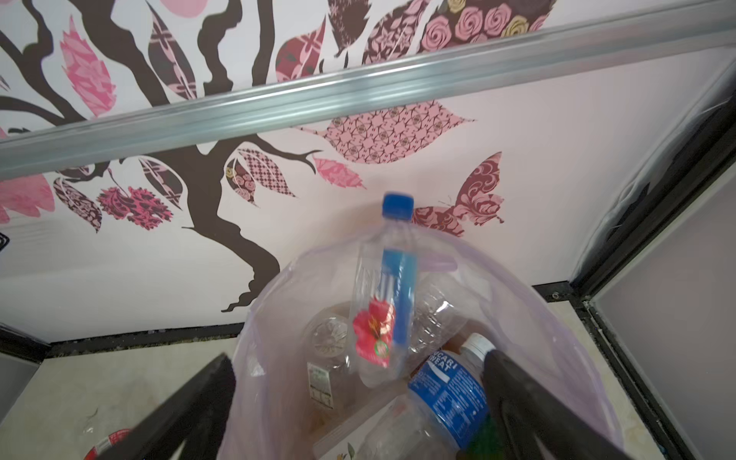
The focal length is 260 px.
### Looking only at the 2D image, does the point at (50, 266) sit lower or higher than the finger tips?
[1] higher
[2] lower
[1] higher

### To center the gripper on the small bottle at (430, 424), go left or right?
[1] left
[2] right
[2] right

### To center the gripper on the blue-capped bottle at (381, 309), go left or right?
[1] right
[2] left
[1] right

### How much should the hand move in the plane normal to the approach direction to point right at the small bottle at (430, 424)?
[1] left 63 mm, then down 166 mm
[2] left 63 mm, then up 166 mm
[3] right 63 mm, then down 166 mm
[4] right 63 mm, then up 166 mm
[3] right 63 mm, then down 166 mm

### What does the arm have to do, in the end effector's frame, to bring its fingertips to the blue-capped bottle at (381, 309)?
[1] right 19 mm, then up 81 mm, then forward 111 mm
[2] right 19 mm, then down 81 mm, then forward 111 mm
[2] right 19 mm, then down 81 mm, then forward 111 mm

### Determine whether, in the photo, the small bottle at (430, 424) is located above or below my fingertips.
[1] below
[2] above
[1] below

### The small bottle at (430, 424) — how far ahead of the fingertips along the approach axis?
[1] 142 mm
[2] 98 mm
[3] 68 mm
[3] 68 mm

